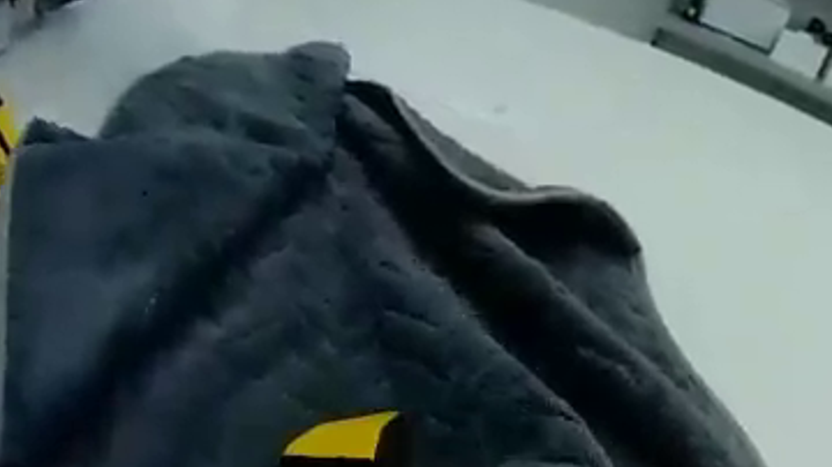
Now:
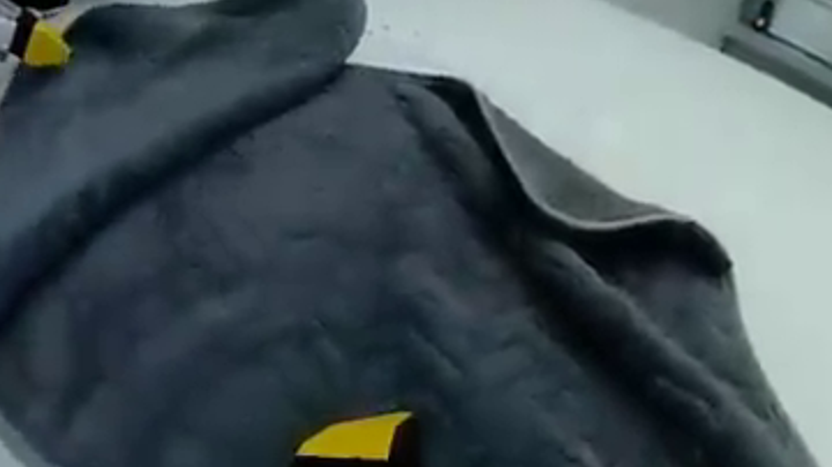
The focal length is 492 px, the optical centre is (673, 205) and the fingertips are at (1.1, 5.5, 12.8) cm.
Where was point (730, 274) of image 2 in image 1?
[640, 257]
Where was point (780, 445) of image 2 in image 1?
[701, 411]
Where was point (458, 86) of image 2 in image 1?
[377, 90]
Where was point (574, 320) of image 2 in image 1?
[505, 297]
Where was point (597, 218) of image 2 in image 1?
[514, 190]
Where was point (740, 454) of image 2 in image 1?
[663, 416]
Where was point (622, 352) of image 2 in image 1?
[547, 322]
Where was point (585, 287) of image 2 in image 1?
[510, 261]
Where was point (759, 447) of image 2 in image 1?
[680, 410]
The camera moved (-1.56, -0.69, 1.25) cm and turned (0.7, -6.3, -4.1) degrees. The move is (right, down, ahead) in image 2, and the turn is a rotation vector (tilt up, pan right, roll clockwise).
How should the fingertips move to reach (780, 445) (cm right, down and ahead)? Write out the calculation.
Match in image 1: (701, 411)
Lens distortion: too large to triangulate
Estimated depth ≈ 17.1 cm
Right of the camera ≈ 4.1 cm
Down from the camera ≈ 9.3 cm
From the fingertips = (right, down, depth) − fingertips = (4.1, 9.3, 17.1) − (1.1, 5.5, 12.8) = (3.0, 3.8, 4.3) cm
Between the fingers? no
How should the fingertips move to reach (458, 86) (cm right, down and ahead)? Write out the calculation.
Match in image 1: (377, 90)
Lens distortion: too large to triangulate
Estimated depth ≈ 29.0 cm
Right of the camera ≈ -13.9 cm
Down from the camera ≈ -7.7 cm
From the fingertips = (right, down, depth) − fingertips = (-13.9, -7.7, 29.0) − (1.1, 5.5, 12.8) = (-15.0, -13.2, 16.2) cm
Between the fingers? no
